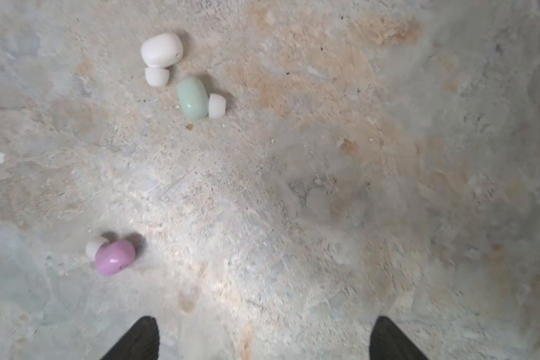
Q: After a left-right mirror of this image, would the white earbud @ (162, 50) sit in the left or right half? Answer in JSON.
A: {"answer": "right"}
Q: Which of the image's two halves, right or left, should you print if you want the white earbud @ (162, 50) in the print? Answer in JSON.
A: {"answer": "left"}
